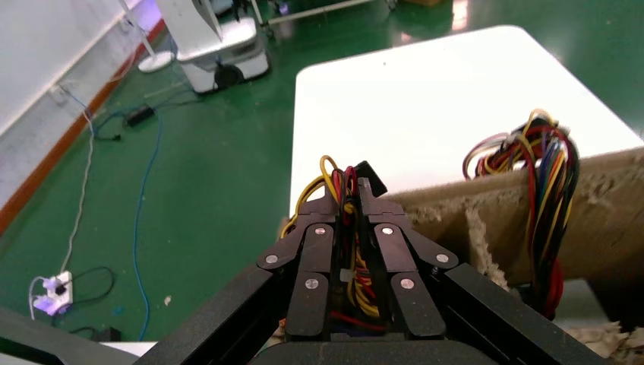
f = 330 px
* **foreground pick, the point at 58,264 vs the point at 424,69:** point at 424,69
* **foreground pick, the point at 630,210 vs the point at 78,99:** point at 630,210
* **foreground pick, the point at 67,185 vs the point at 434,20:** point at 67,185
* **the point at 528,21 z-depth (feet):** 7.2
